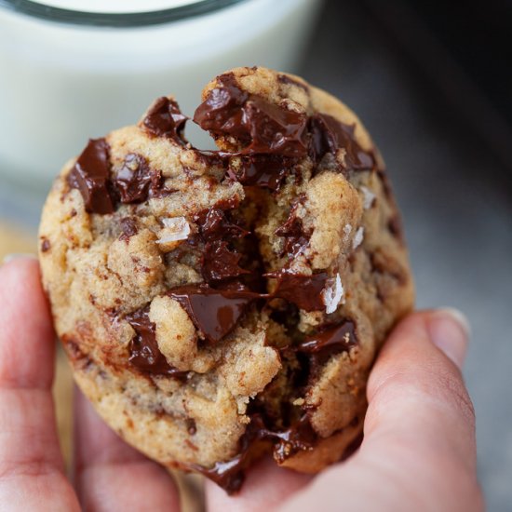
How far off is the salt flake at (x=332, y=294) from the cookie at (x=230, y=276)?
The distance is about 21 millimeters.
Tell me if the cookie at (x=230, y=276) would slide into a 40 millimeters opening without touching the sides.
No.
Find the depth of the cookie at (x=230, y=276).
Around 235 millimeters.
